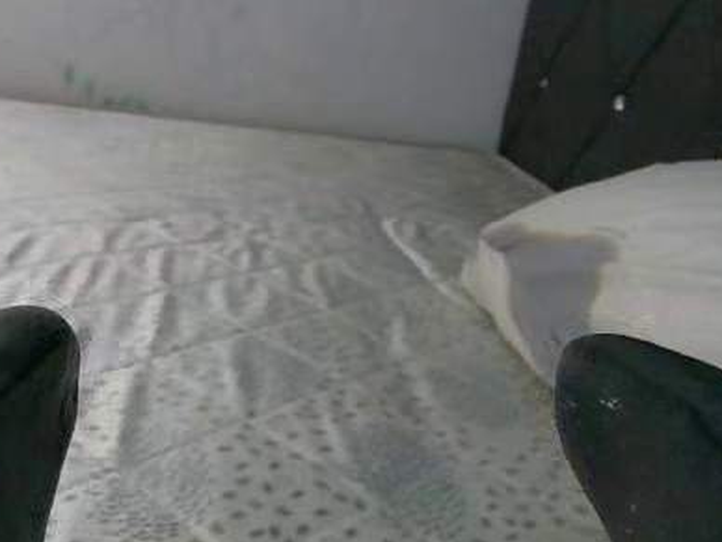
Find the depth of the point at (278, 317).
~626 mm.
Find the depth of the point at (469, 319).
~704 mm.
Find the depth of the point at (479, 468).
~472 mm.
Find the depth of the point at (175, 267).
~690 mm.
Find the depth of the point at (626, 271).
~504 mm.
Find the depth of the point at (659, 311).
~453 mm.
